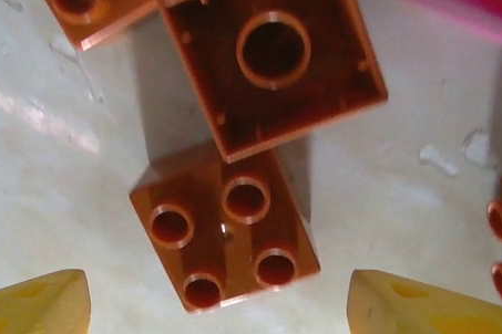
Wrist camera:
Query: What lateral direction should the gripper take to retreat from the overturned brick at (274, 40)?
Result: left
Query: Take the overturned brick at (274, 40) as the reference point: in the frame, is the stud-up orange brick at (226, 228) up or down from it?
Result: down
